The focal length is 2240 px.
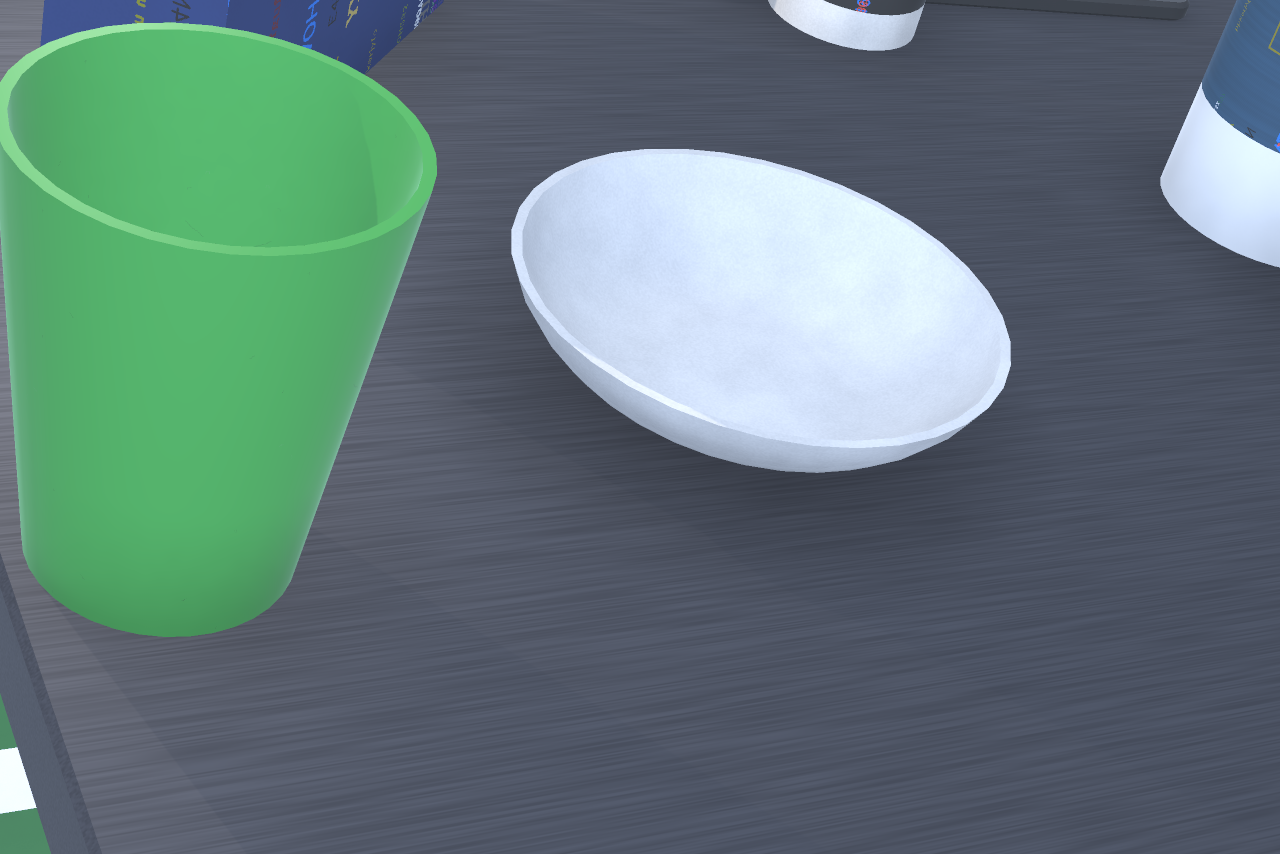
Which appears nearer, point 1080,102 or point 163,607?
point 163,607

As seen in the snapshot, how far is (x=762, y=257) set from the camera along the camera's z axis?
67.9 centimetres

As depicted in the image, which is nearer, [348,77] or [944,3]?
[348,77]

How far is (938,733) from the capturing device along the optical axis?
1.783 ft

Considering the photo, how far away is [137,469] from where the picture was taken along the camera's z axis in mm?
471

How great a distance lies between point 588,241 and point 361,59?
122 mm

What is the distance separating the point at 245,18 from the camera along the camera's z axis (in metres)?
0.61

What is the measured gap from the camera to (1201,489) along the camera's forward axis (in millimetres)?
656

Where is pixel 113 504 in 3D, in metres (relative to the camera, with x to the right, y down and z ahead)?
(-0.113, 0.017, 0.479)

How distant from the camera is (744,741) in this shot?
1.722 feet

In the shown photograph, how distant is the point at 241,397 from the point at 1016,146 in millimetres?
420

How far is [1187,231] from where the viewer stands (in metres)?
0.79

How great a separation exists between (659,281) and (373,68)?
14.2 cm

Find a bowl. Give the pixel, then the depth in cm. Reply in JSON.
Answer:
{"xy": [757, 309], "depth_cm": 67.0}

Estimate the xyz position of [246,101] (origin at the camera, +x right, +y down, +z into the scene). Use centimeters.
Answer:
(-8.9, -7.4, 50.8)

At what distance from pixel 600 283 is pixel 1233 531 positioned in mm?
195

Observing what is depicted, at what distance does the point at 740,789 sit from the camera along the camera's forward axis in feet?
1.68

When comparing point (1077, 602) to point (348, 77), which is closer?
point (348, 77)
